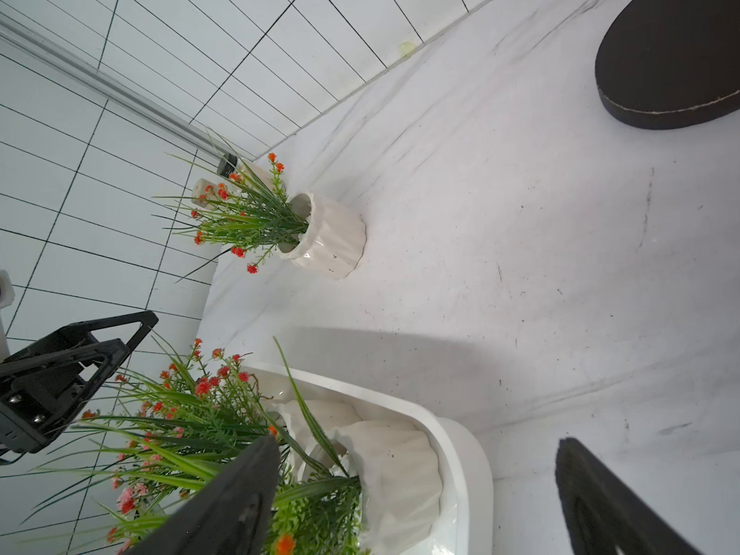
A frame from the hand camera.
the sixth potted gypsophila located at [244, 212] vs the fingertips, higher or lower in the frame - higher
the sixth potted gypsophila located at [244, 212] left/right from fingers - 19.0 cm to the left
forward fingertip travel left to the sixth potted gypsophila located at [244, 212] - 26.8 cm
